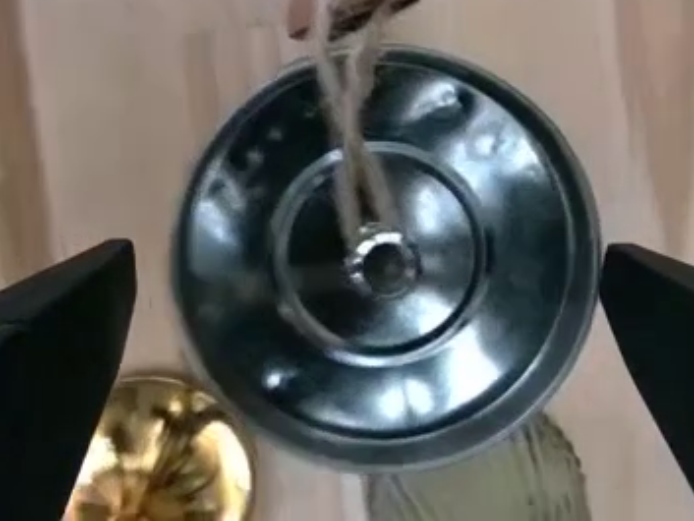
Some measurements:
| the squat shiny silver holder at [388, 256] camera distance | 10.8 centimetres |
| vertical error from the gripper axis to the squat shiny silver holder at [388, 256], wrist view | up by 0.5 centimetres |
